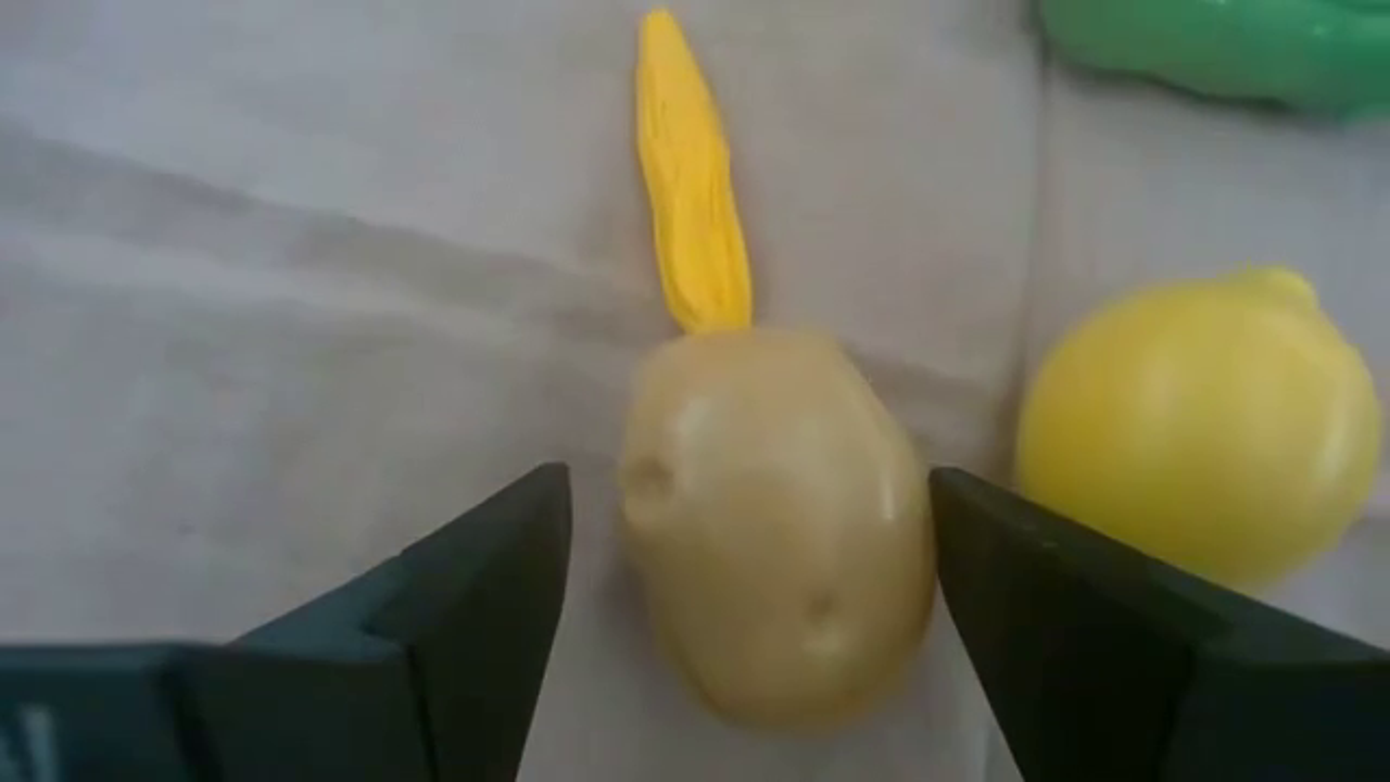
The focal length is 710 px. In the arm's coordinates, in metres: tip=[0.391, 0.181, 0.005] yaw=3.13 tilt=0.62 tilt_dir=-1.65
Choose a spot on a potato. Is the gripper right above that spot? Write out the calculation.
Potato: pixel (776, 518)
Going straight down, the gripper lands at: (758, 508)
Offset right in the picture ≈ -0.001 m
Offset up in the picture ≈ -0.003 m
Picture right, in the arm's axes = (cos(yaw), sin(yaw)) = (cos(3.13), sin(3.13)) = (-1.000, 0.012)
Picture up, in the arm's axes = (-sin(yaw), cos(yaw)) = (-0.012, -1.000)
Move = offset right × picture right + offset up × picture up = -0.001 × (-1.000, 0.012) + (-0.003) × (-0.012, -1.000) = (0.001, 0.003) m
Goal = tip + move = (0.391, 0.181) + (0.001, 0.003) = (0.392, 0.184) m
Length of the move = √(0.001² + 0.003²) = 0.003 m
Lined up (within 0.02 m)? 0.003 < 0.02, so yes
